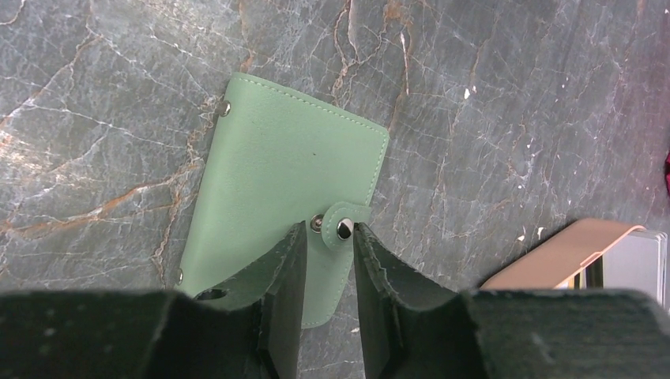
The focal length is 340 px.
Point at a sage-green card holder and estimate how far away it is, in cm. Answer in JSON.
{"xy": [294, 165], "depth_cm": 14.9}
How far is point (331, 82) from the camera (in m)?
0.171
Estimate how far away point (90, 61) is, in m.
0.124
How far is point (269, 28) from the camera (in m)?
0.153
